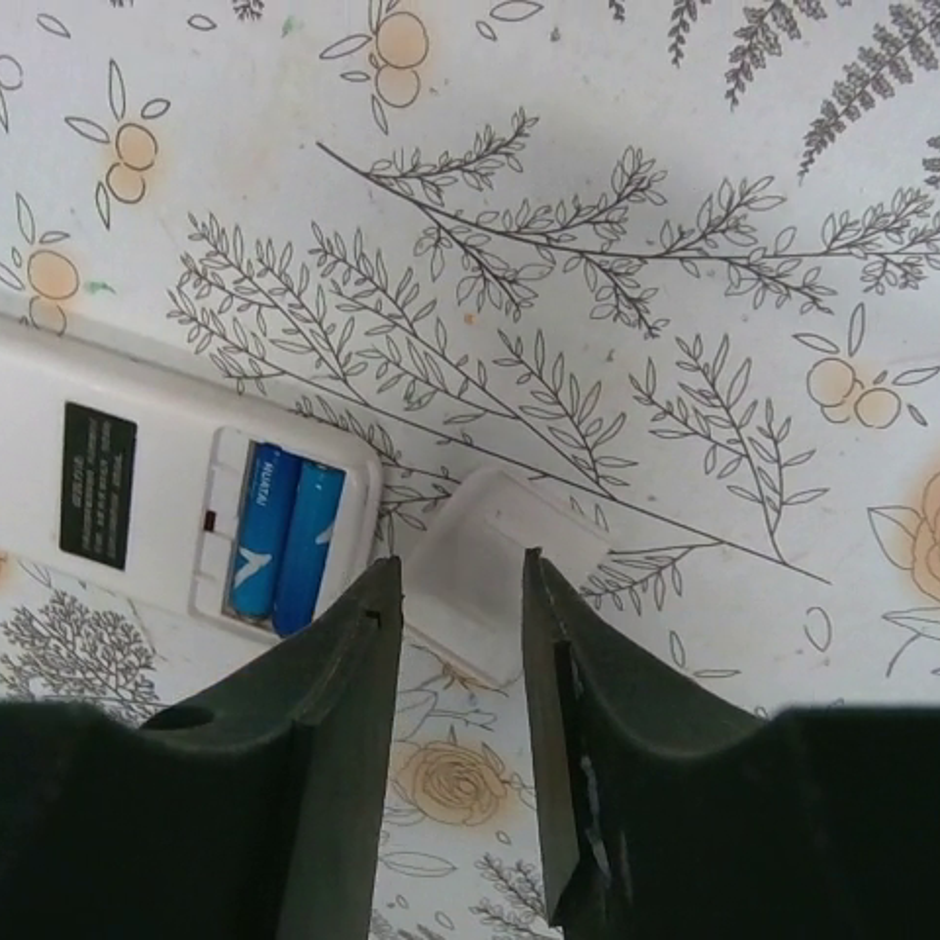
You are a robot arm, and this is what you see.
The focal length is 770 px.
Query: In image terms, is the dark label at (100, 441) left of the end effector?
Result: yes
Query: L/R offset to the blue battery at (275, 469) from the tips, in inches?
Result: 1.6 inches to the left
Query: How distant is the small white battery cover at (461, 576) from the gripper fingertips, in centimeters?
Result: ~3.0 centimeters
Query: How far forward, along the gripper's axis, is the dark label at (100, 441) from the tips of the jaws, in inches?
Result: ~1.2 inches
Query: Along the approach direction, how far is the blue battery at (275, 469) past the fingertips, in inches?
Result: ~1.0 inches
